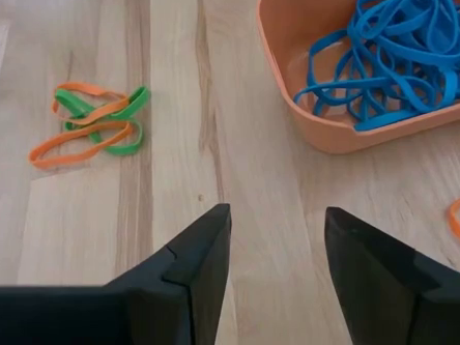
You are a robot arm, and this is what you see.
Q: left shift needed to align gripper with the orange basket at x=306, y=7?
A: nope
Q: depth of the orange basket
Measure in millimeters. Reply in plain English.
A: The orange basket sits 208 millimetres from the camera.
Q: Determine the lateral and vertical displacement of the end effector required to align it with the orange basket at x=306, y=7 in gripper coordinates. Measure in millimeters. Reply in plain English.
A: Go 24 millimetres right and 71 millimetres up.
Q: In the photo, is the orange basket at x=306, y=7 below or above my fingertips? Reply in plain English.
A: The orange basket at x=306, y=7 appears above the fingertips in the photo.
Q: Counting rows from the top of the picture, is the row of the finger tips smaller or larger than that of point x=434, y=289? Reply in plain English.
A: The row number is smaller for the finger tips.
